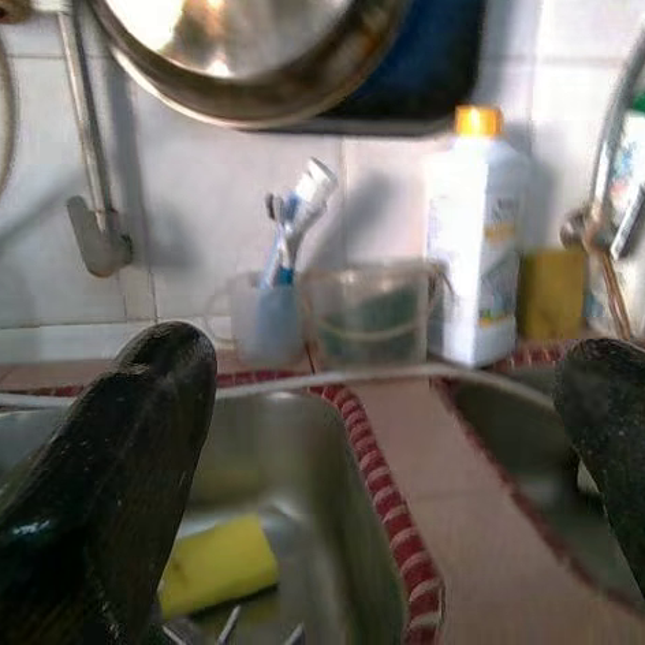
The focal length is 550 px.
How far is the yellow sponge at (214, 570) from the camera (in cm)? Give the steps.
True span ≈ 6.6 cm
Opposite edges: (199, 532), (226, 601)
Span in pixels = √((226 - 199)² + (601 - 532)²) = 74 px
Distance from the camera = focal length × true span / span in pixels = 550 × 6.6 / 74 = 49.1 cm
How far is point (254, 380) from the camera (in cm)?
49.7
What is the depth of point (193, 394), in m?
0.090
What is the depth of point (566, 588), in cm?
25.9
